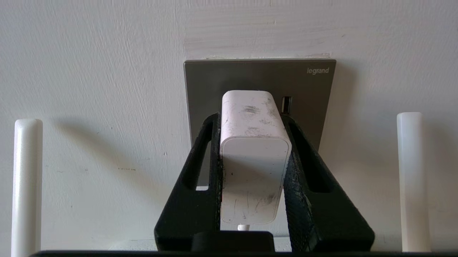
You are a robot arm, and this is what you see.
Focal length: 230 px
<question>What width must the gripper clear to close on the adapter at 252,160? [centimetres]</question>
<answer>2.9 cm</answer>
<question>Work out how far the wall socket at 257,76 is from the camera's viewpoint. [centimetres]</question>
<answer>14.3 cm</answer>
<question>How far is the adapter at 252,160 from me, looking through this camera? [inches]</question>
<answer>3.9 in</answer>
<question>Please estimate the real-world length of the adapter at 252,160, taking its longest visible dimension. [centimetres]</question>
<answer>7.0 cm</answer>
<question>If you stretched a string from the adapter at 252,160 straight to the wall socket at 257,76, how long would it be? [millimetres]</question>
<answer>64 mm</answer>
